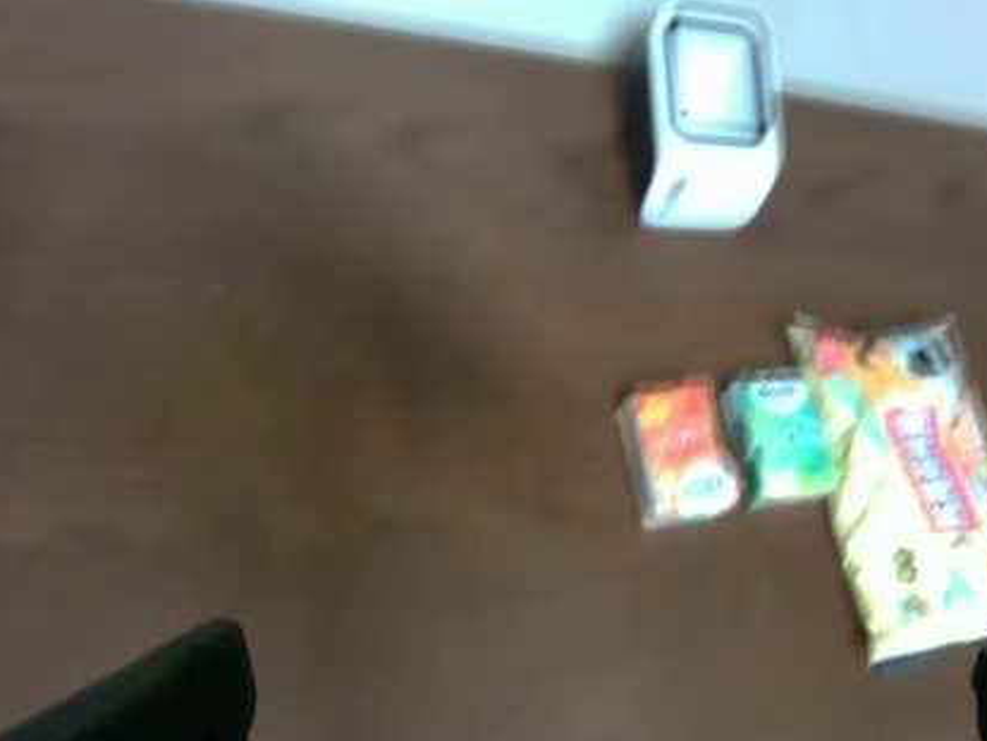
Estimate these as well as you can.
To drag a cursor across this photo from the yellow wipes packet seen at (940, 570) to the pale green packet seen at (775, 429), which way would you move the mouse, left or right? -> left
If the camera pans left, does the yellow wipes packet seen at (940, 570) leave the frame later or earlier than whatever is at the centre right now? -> earlier
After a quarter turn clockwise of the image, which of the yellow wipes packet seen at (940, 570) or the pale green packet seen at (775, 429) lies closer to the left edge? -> the yellow wipes packet
